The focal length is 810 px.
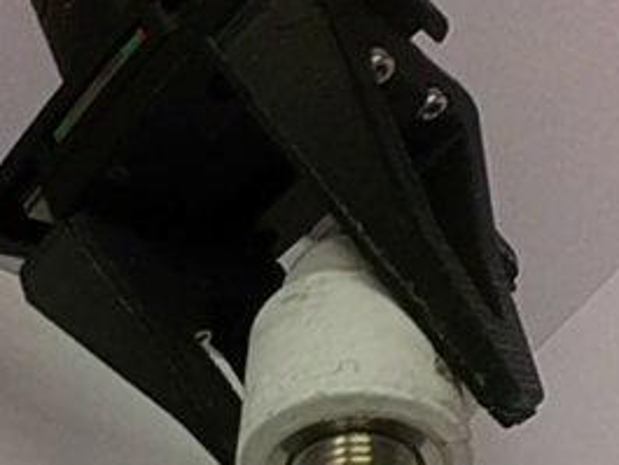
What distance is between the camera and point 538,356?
0.813 metres

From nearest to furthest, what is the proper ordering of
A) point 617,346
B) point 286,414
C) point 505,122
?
point 286,414 → point 505,122 → point 617,346

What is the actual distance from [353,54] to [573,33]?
55.4 centimetres

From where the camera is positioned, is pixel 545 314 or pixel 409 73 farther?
pixel 545 314

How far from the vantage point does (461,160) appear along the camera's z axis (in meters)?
0.157

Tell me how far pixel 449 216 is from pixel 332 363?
0.046 m

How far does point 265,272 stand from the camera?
18.9cm

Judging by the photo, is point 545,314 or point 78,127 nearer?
point 78,127

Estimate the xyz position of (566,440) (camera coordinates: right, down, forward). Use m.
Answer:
(0.250, 0.198, 0.734)

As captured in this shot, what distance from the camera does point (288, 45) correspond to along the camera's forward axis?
0.421 feet

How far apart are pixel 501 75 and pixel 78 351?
0.399 m

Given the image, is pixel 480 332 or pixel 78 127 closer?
pixel 480 332

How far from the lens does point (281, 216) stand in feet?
0.617

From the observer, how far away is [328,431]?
114mm

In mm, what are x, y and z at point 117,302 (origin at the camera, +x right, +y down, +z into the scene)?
(-36, 13, 146)

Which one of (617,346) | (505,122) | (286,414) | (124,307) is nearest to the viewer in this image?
(286,414)

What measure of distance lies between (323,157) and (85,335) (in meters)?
0.059

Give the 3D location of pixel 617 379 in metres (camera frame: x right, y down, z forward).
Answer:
(0.293, 0.134, 0.716)

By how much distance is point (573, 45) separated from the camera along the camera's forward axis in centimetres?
63.0

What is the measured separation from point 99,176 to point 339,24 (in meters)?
0.054

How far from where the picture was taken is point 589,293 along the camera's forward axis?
31.06 inches

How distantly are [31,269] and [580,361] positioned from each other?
70.5cm

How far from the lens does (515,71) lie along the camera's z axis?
2.079 ft
